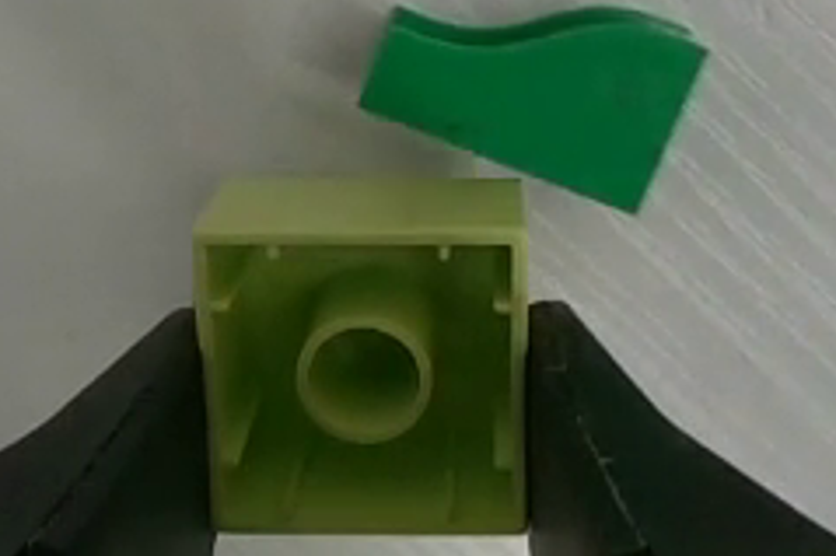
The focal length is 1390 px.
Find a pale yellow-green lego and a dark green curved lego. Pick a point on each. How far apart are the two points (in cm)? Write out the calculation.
Pale yellow-green lego: at (362, 354), depth ≈ 13.5 cm
Dark green curved lego: at (533, 96), depth ≈ 14.3 cm
Gap across the image ≈ 3.1 cm
Depth gap = 14.3 − 13.5 = 0.8 cm
Distance = √(gap across the image² + depth gap²) = √(3.1² + 0.8²) = 3.2 cm
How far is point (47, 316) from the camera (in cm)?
16.7
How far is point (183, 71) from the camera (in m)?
0.16
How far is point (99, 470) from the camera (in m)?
0.10
